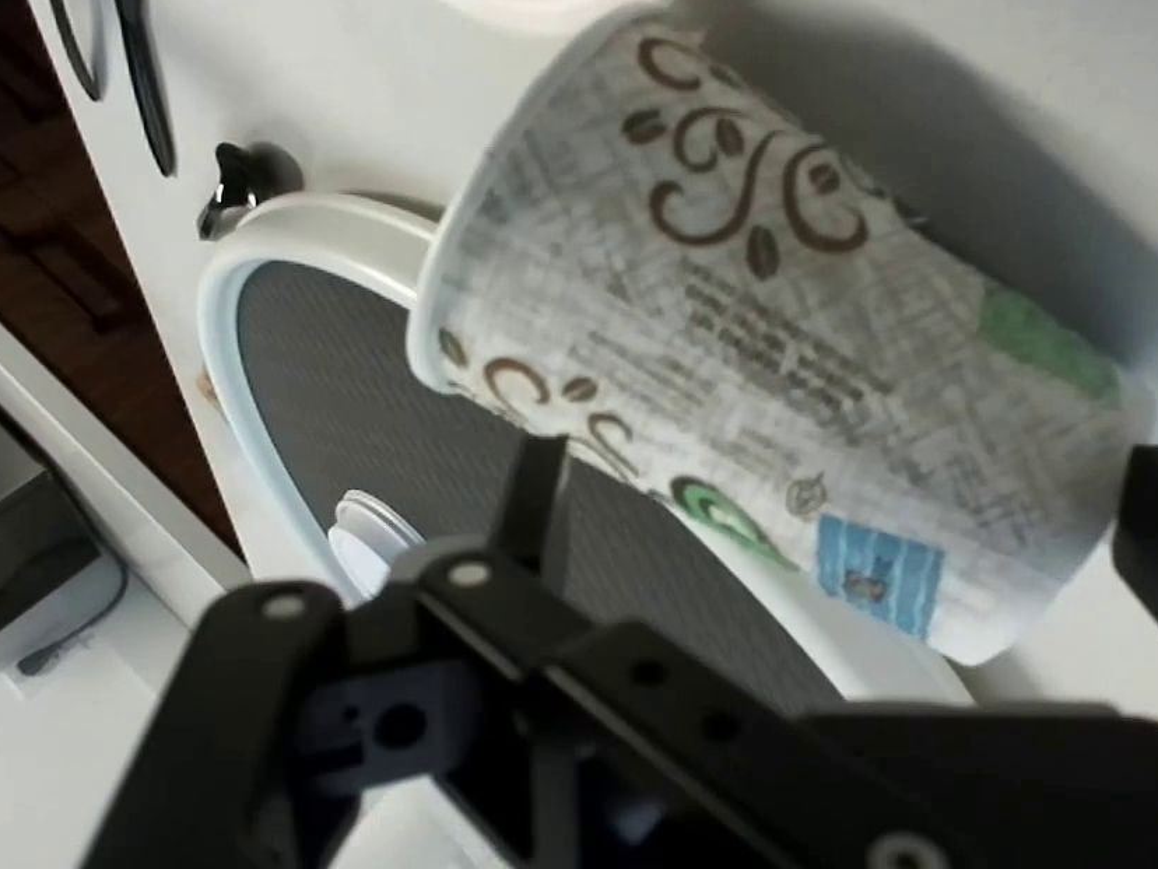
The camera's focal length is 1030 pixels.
How long is the swirl-printed paper cup please? Roughly is fine.
=> Approximately 4 in
is the swirl-printed paper cup thinner than 5 in across
=> Yes
At what distance from the camera does the swirl-printed paper cup appear? Roughly is fine.
=> Approximately 6 in
